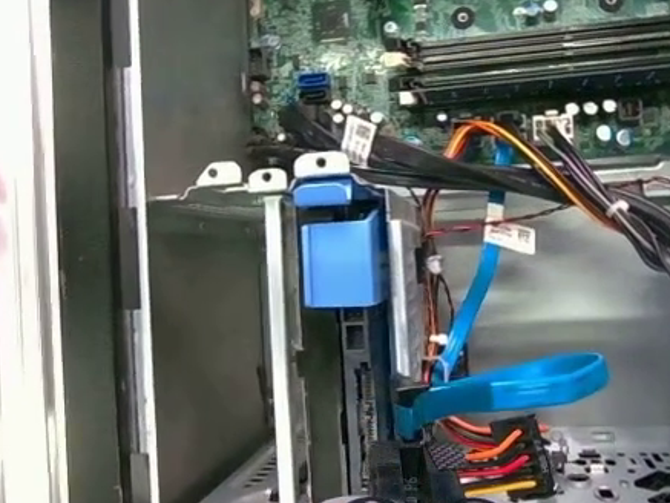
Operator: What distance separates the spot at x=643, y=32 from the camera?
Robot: 28.9 centimeters from the camera.
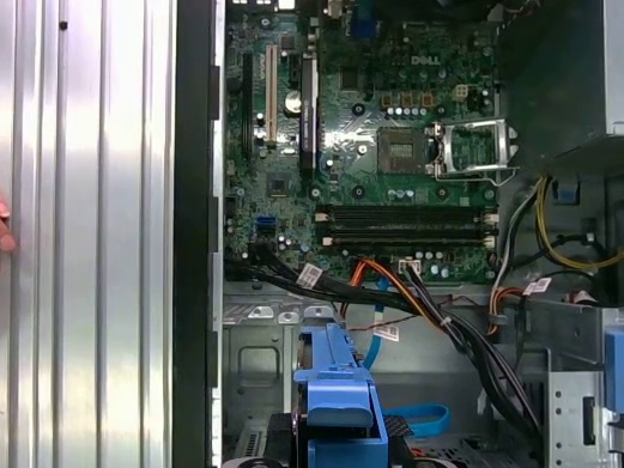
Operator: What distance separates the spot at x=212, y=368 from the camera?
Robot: 26.4 centimeters from the camera.
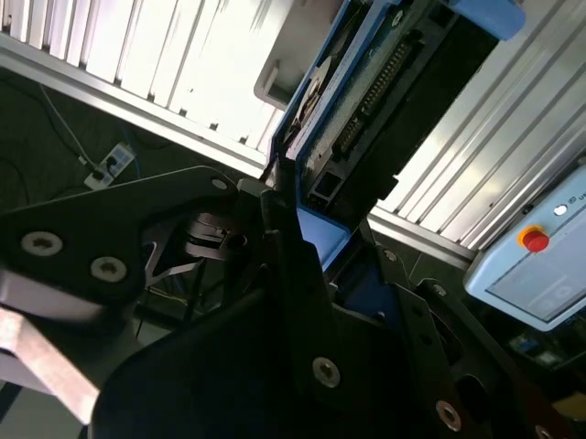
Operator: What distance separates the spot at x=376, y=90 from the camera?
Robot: 11.4 centimeters from the camera.
